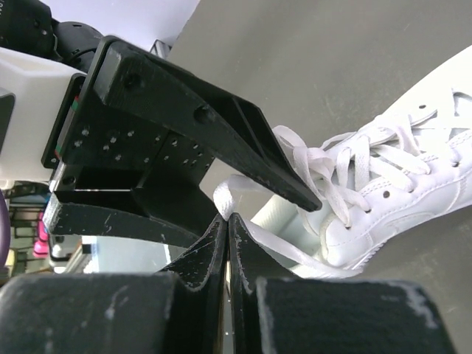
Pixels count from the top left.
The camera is 10.5 inches above the work surface.
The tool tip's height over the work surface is 6.6 inches.
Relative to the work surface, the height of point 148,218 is 7.8 inches.
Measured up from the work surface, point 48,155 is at 9.6 inches.
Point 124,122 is 8.6 inches above the work surface.
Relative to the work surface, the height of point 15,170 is 10.0 inches.
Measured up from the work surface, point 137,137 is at 8.2 inches.
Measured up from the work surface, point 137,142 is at 8.2 inches.
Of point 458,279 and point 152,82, point 152,82 is higher.
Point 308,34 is 0.0 inches above the work surface.
